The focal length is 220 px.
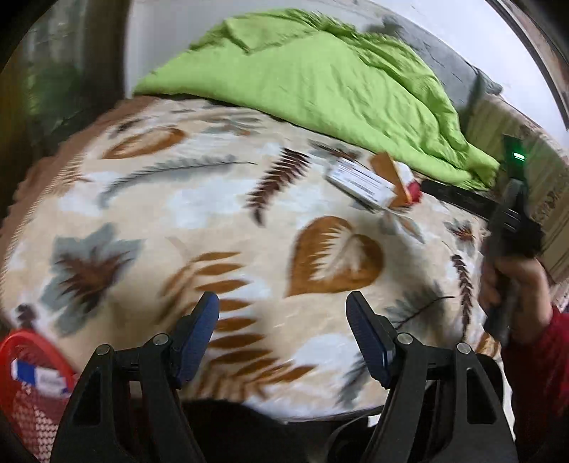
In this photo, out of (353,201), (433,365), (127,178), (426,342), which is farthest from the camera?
(353,201)

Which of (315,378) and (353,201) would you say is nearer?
(315,378)

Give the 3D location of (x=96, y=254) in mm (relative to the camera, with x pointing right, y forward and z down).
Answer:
(-204, 175, 19)

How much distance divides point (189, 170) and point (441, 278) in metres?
0.431

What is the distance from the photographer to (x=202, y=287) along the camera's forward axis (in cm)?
19.0

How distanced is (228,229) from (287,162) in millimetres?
194

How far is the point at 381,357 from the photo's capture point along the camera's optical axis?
2.73 inches

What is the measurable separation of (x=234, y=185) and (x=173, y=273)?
0.502 feet

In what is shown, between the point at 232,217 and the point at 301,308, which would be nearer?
the point at 301,308

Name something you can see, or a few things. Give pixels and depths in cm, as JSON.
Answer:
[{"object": "bed", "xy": [178, 214], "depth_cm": 23.8}]

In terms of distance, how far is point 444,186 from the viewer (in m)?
0.205

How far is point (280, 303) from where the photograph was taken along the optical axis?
201mm

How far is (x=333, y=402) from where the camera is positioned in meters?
0.168

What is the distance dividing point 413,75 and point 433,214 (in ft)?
1.871

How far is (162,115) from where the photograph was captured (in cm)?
40.4

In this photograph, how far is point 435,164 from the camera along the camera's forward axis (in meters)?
0.556

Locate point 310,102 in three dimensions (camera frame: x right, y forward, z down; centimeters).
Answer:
(7.1, 49.7, -35.4)

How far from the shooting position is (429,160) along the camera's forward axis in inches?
21.75
